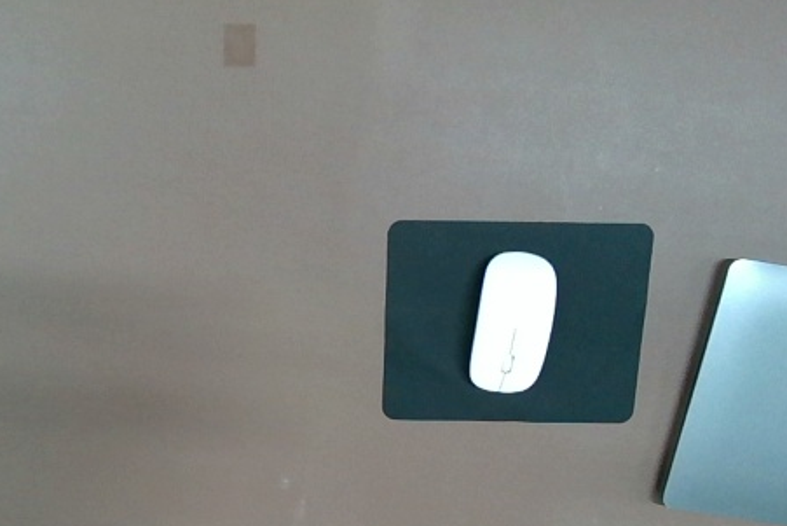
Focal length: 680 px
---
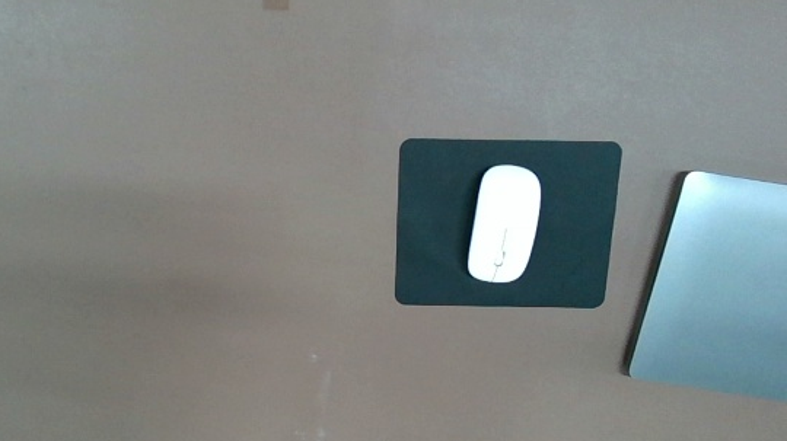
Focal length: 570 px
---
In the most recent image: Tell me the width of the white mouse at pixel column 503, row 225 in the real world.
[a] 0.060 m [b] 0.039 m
a
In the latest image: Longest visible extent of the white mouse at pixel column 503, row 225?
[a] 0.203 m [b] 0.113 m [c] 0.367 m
b
